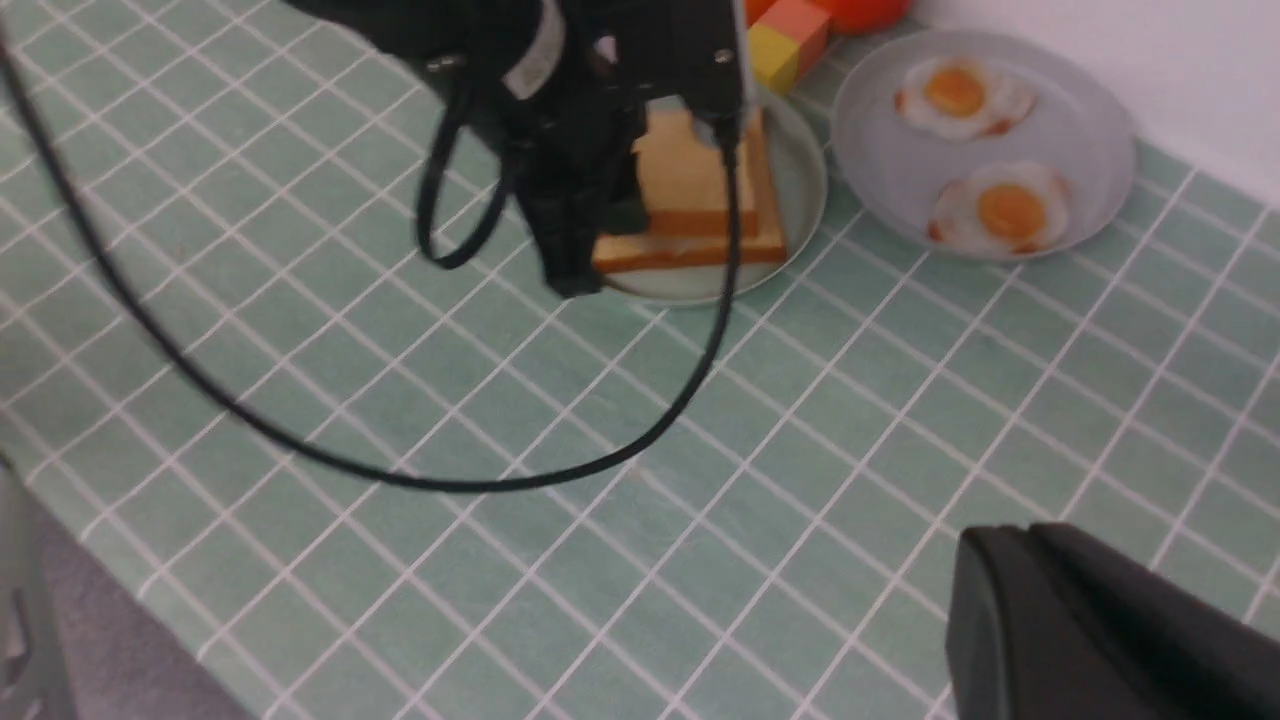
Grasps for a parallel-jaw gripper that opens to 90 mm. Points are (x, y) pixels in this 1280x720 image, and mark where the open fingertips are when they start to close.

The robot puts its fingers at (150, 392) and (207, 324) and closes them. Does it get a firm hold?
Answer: Yes

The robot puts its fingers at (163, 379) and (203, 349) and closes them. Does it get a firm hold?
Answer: Yes

